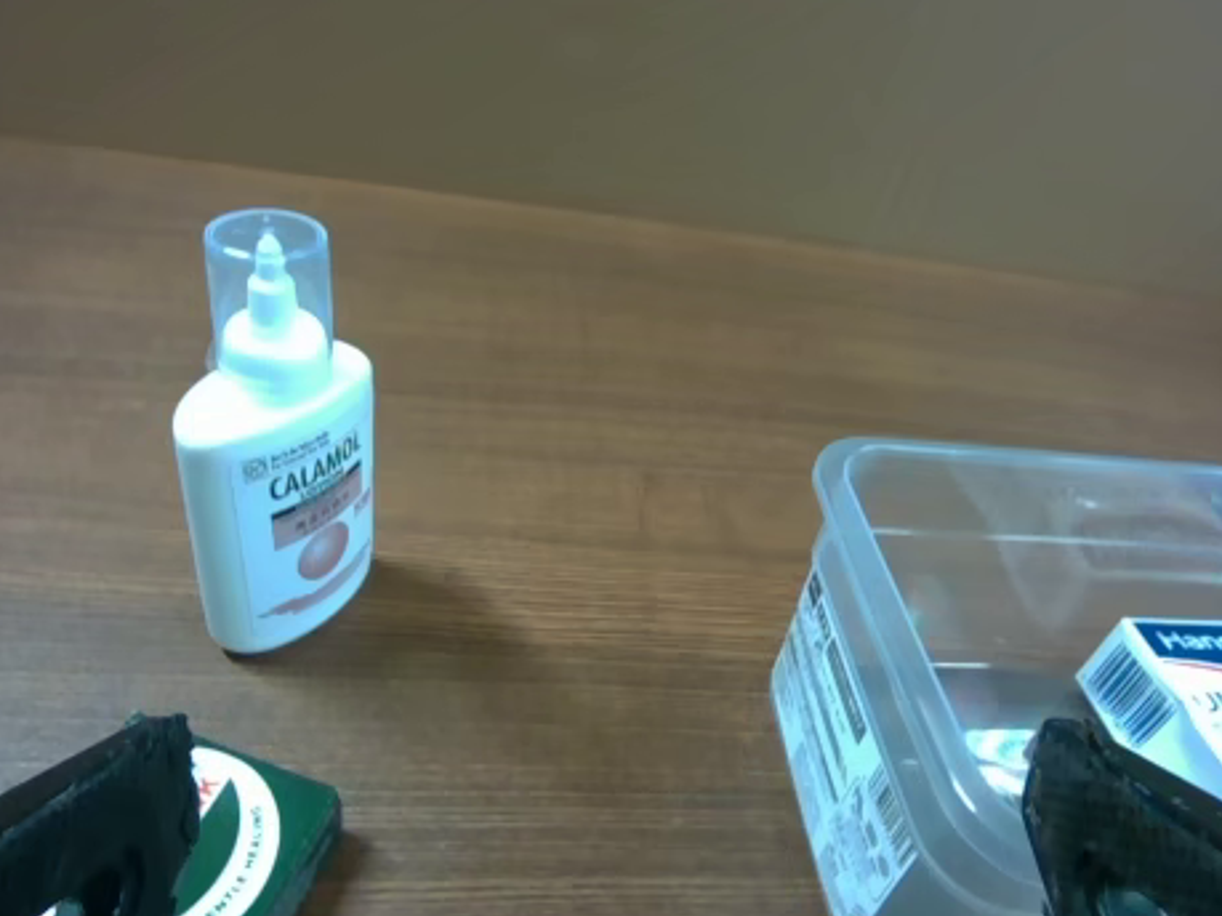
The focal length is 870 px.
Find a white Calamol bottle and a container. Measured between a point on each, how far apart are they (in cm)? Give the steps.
White Calamol bottle: at (275, 416), depth ≈ 22.9 cm
Container: at (997, 549), depth ≈ 28.9 cm
Gap across the image ≈ 22.2 cm
Depth gap = 28.9 − 22.9 = 6.0 cm
Distance = √(gap across the image² + depth gap²) = √(22.2² + 6.0²) = 23.0 cm
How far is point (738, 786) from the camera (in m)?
0.271
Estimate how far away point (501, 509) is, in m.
0.352
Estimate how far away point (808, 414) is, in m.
0.443
